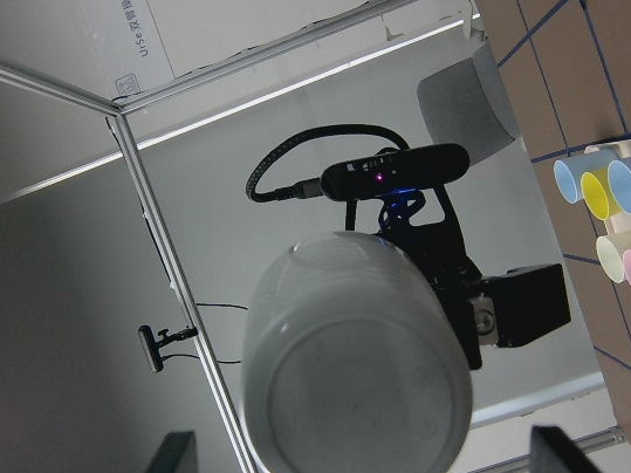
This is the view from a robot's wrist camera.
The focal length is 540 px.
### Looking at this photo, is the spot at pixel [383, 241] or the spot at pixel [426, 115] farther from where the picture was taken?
The spot at pixel [426, 115]

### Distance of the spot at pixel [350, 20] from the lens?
~1.31 m

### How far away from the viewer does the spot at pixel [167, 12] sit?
~2.53 m

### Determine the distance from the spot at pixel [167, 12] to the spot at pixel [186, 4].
~0.10 m

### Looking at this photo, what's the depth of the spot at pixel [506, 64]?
~1.23 m

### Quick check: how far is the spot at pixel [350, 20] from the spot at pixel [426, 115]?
~0.93 m

